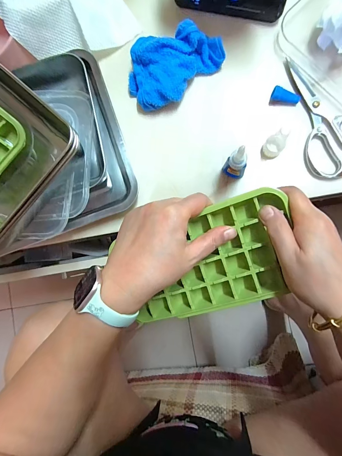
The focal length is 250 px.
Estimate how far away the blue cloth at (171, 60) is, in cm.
37.0
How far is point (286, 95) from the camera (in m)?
0.354
